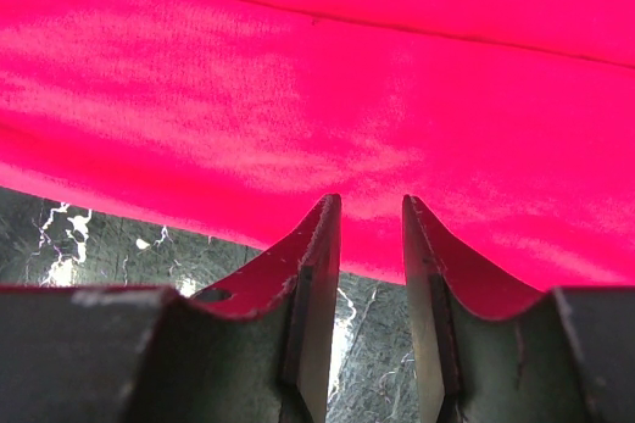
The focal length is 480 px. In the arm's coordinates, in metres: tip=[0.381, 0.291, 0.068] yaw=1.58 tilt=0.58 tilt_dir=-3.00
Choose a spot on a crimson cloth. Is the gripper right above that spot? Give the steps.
Crimson cloth: pixel (510, 35)
Spot straight below the gripper: (382, 154)
Error right in the image ≈ 0.049 m
Error up in the image ≈ 0.048 m
Image right, in the arm's axes = (cos(yaw), sin(yaw)) = (cos(1.58), sin(1.58)) = (-0.009, 1.000)
Image up, in the arm's axes = (-sin(yaw), cos(yaw)) = (-1.000, -0.009)
Move = error right · image right + error up · image up = 0.049 · (-0.009, 1.000) + 0.048 · (-1.000, -0.009) = (-0.048, 0.049) m
Target = tip + move = (0.381, 0.291) + (-0.048, 0.049) = (0.333, 0.340) m
Distance to move = √((-0.048)² + 0.049²) = 0.069 m
Lined up (within 0.02 m)? 0.069 ≥ 0.02, so no
